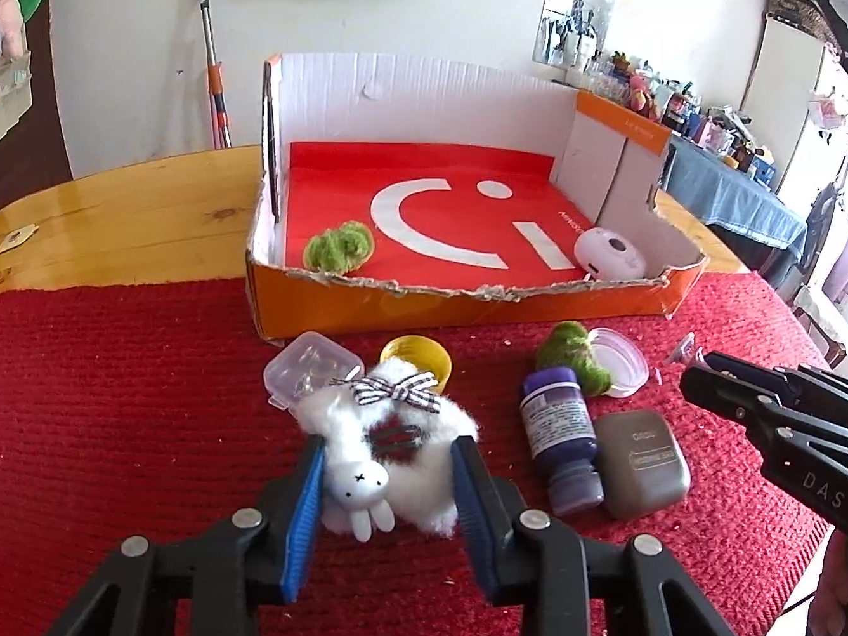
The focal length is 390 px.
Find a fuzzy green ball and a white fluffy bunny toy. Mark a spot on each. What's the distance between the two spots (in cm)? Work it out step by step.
Fuzzy green ball: at (567, 346), depth: about 15.5 cm
White fluffy bunny toy: at (366, 493), depth: about 10.3 cm
Difference across the image: about 9.4 cm
Depth difference = 15.5 - 10.3 = 5.2 cm
Straight-line distance = sqrt(difference across the image^2 + depth difference^2) = sqrt(9.4^2 + 5.2^2) = 10.7 cm
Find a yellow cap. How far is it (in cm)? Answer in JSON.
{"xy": [422, 352], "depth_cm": 15.3}
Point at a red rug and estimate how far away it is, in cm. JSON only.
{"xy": [88, 418], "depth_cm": 13.6}
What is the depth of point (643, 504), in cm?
11.6
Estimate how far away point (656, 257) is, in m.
0.23
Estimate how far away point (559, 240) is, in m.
0.27
